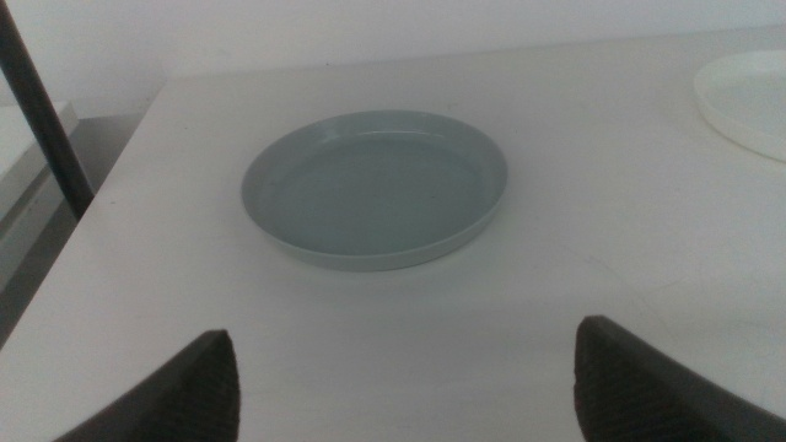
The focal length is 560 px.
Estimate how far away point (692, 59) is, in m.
0.568
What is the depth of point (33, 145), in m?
0.509
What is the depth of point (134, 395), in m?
0.089
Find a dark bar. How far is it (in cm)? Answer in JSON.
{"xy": [44, 117], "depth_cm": 38.0}
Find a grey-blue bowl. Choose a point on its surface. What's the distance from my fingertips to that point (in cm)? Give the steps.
Where the fingertips would meet: at (410, 365), depth ≈ 11.9 cm
Grey-blue bowl: at (373, 186), depth ≈ 40.9 cm
Forward = object depth − fingertip depth = 40.9 − 11.9 = 29.0 cm
Right of the fingertips ≈ -1.7 cm
Down from the fingertips ≈ -5.7 cm
Distance = √(forward² + right² + down²) = √(29.0² + (-1.7)² + (-5.7)²) = 29.6 cm
